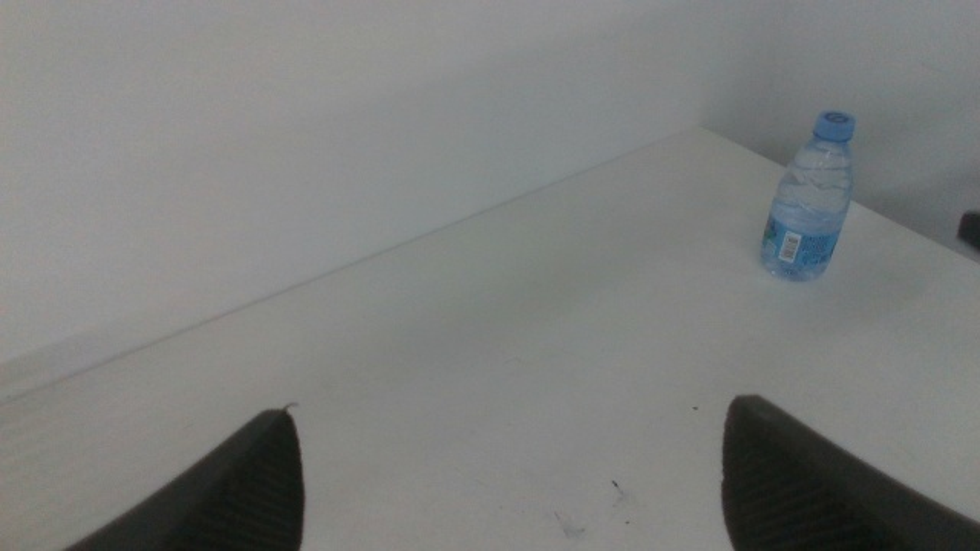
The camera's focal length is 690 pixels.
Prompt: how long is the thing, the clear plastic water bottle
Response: Approx. 0.165 m.

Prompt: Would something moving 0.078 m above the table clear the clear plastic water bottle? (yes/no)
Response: No.

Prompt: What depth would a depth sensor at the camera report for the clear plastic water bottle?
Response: Approx. 0.620 m.

